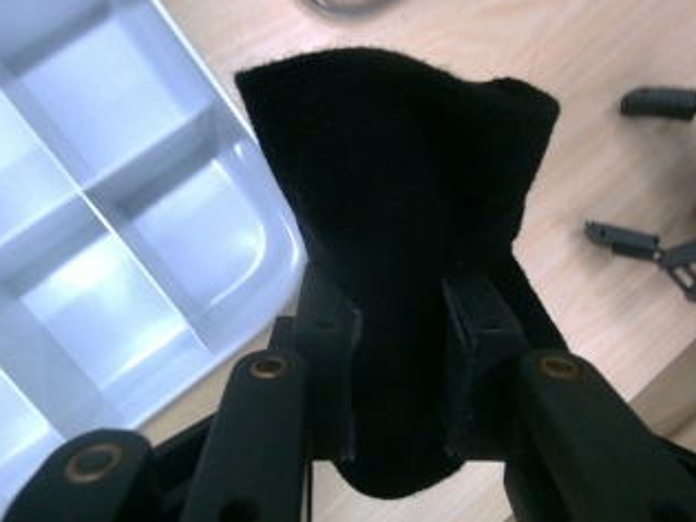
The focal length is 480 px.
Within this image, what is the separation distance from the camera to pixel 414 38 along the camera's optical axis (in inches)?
10.43

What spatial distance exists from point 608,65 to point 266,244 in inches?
9.55

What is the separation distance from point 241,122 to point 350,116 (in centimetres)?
10.2

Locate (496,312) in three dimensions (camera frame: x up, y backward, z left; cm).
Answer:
(-0.9, -8.0, -2.5)

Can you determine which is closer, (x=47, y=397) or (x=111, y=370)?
(x=47, y=397)

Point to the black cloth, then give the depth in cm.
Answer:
[394,204], 8.2 cm

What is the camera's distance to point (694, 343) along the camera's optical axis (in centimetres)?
40.3

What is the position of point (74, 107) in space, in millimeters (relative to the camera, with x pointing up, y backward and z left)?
(72, -221, 129)

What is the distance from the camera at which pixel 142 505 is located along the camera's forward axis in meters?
0.054

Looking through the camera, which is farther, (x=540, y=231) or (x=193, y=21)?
(x=540, y=231)

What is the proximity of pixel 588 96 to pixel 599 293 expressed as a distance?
12.4 centimetres

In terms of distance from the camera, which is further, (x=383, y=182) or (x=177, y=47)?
(x=177, y=47)

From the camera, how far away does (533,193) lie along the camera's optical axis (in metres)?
0.289

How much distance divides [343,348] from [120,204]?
184 mm

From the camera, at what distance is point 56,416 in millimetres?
178

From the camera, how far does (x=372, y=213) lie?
0.270 feet

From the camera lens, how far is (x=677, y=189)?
1.049 feet

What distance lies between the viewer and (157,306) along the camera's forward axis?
0.233 meters
